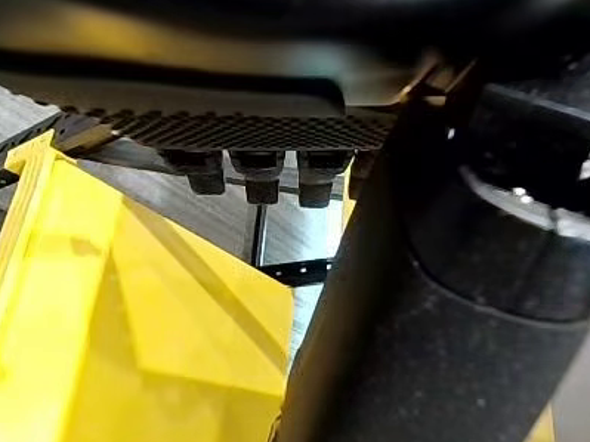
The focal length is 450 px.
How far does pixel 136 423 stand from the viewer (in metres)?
0.459

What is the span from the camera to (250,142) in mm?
84

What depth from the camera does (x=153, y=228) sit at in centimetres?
51.1

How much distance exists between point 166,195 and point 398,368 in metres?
0.743

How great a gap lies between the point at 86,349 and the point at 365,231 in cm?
44.8

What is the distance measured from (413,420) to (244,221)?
2.770 feet

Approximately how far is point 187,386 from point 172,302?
0.318 feet

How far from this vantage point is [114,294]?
1.528ft

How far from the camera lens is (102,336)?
45.1cm

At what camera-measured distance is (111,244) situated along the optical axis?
0.474 m

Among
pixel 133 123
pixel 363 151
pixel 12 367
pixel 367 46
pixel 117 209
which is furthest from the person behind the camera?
pixel 117 209

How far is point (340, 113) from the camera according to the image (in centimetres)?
6.4

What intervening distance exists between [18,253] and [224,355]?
0.839 feet

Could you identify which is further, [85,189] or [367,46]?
[85,189]

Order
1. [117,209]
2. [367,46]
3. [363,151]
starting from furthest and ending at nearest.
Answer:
[117,209] > [363,151] > [367,46]

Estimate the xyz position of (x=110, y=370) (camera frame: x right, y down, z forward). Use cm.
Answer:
(-18.5, 15.1, 45.0)

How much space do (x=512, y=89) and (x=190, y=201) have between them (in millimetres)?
783

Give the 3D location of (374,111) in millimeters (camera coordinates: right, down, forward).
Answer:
(12, -16, 64)

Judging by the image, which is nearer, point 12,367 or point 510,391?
point 510,391

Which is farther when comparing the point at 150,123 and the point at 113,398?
the point at 113,398

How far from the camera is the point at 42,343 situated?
1.352 feet

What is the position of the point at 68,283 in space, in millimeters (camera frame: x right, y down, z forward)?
(-220, 61, 438)

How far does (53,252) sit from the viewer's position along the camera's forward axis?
1.421 feet
